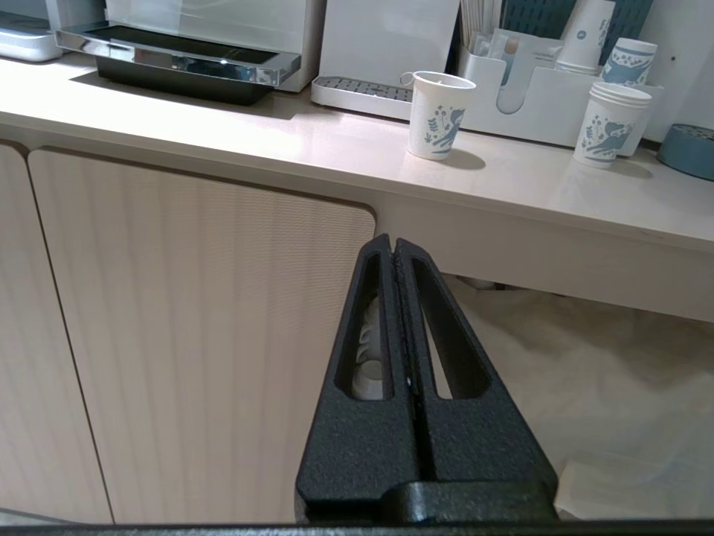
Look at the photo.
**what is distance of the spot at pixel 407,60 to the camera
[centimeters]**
Approximately 75.2 centimeters.

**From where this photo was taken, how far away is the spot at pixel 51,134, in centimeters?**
Maybe 54.3 centimeters.

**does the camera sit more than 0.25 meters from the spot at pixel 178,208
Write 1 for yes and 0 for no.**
1

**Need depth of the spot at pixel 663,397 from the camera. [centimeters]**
Estimated at 78.4 centimeters.

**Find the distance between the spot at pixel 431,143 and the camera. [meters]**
About 0.584 meters.

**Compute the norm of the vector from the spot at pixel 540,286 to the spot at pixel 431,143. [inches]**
About 8.4 inches, straight-line.

